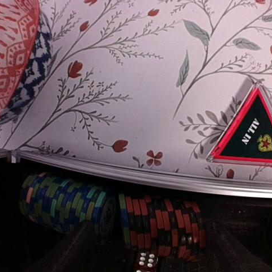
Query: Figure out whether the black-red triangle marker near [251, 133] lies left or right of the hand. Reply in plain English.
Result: Compared with the jaws, the black-red triangle marker near [251, 133] is off to the right.
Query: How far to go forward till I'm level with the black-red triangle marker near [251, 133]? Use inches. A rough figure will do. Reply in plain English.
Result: Projected onto the approach axis, the distance from the fingertips to the black-red triangle marker near [251, 133] comes to 2 in.
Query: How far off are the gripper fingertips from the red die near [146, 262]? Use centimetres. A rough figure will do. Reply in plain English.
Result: The distance separating the red die near [146, 262] from the fingertips is 4 cm.
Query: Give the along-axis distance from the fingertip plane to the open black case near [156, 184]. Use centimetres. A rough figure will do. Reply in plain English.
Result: Counting only the direction the gripper points, the open black case near [156, 184] is ahead of the jaw tips by 2 cm.
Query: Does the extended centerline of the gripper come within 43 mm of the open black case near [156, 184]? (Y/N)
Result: Y
